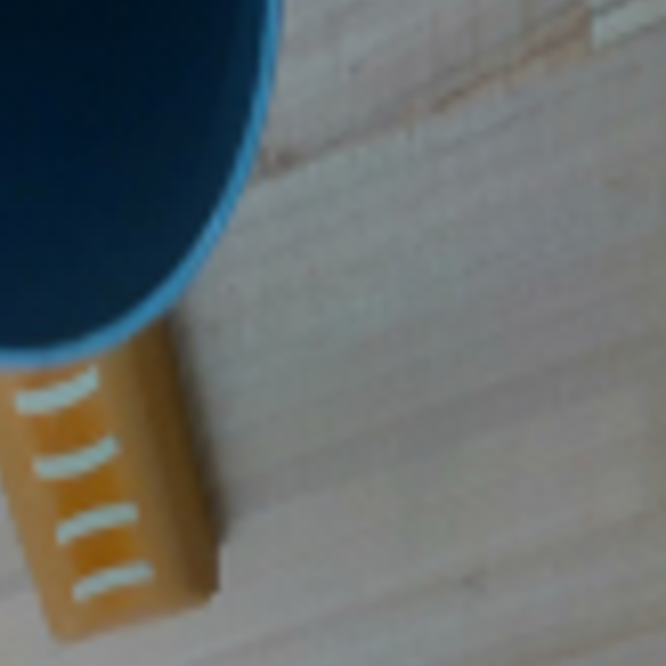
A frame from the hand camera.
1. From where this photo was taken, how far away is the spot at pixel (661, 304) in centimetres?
26.0 centimetres
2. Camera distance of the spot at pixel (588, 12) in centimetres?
22.9 centimetres
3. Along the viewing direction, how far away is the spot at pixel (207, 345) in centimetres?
25.3 centimetres
